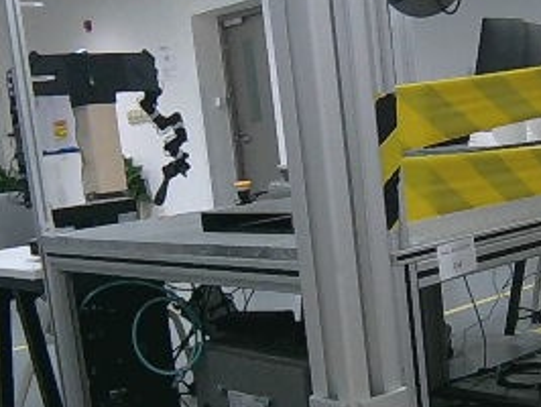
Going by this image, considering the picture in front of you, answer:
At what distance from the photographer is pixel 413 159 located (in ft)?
4.458

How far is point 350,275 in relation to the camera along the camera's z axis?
0.417 meters

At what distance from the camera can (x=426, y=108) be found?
1.375 m

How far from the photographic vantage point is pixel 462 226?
142.0 cm

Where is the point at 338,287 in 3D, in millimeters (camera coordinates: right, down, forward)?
(30, 37, 415)

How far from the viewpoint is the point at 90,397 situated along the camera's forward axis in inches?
92.91

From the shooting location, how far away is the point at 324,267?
421 millimetres

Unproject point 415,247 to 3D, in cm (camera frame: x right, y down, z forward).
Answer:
(20.4, 6.1, 132.2)

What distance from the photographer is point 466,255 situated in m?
1.372

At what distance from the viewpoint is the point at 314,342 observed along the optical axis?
433 mm

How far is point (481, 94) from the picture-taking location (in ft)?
4.764

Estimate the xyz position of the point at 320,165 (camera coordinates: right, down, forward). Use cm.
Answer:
(2.2, -1.6, 41.4)
